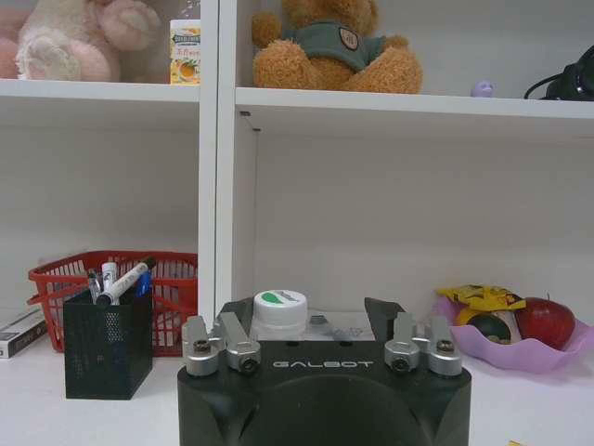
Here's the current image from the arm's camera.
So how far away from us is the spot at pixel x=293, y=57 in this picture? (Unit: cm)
39.2 centimeters
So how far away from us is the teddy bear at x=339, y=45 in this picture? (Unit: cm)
48.5 centimeters
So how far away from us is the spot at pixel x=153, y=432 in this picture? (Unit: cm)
35.1 centimeters
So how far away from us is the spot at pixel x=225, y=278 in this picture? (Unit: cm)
41.0 centimeters
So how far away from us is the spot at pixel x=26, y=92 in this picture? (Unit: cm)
38.4 centimeters
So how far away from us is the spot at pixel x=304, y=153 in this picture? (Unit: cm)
62.7 centimeters
